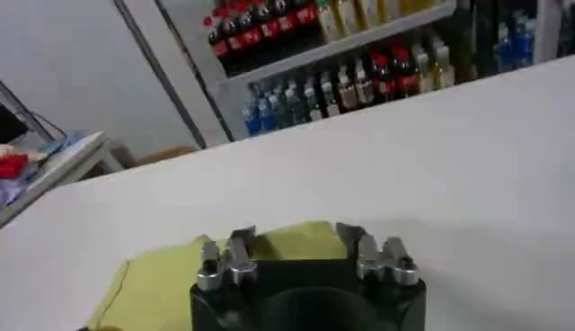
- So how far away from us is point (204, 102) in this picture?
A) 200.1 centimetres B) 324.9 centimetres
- A
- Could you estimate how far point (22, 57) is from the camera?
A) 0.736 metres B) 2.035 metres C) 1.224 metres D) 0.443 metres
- B
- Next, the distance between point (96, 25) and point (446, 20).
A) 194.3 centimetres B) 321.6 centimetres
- A
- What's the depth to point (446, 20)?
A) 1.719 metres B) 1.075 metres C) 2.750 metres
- B
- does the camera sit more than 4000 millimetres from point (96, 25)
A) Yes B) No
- B
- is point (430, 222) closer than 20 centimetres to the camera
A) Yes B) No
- B
